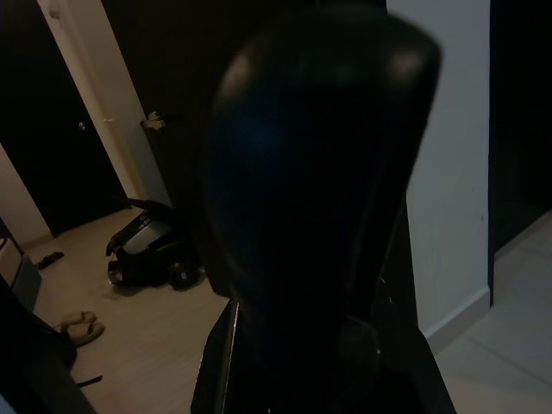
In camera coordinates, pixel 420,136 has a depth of 6.5 cm.
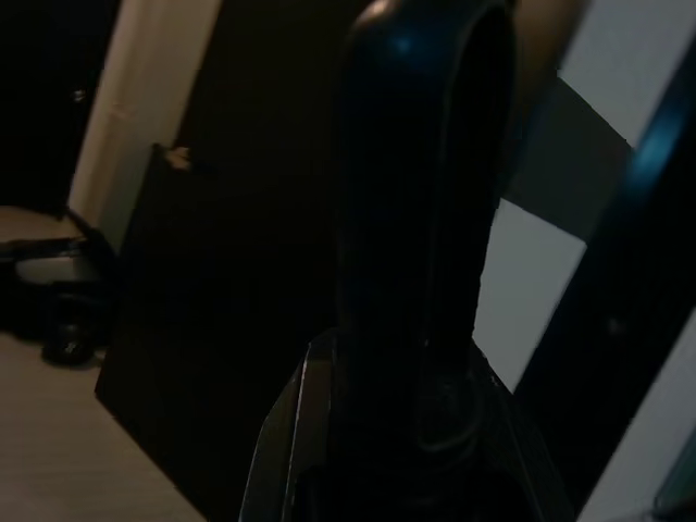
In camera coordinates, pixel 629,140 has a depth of 97.6 cm.
